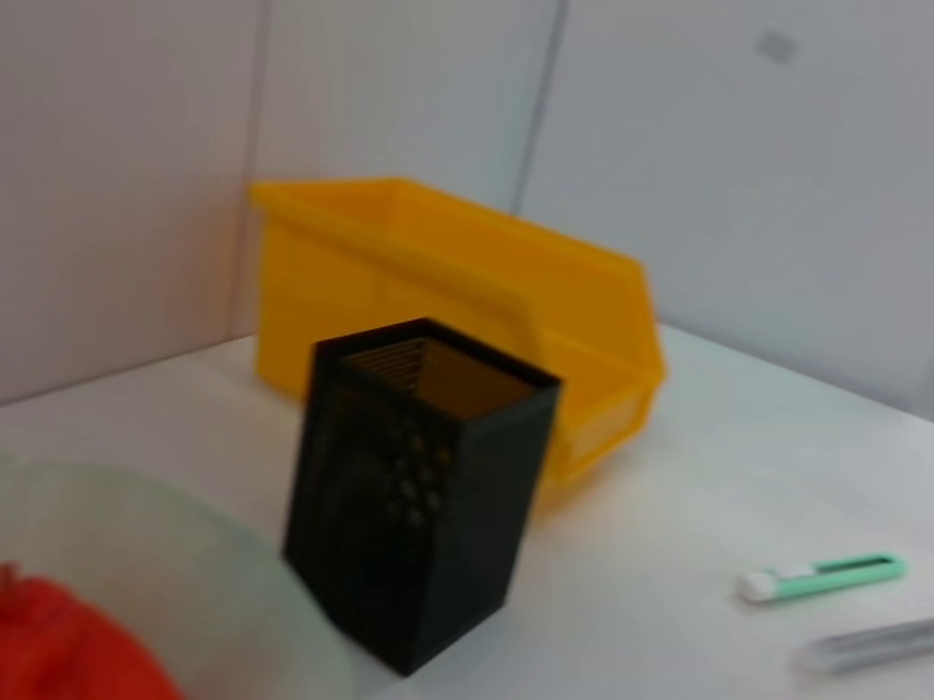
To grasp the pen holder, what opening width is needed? 96mm
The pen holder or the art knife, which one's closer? the pen holder
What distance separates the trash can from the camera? 439mm
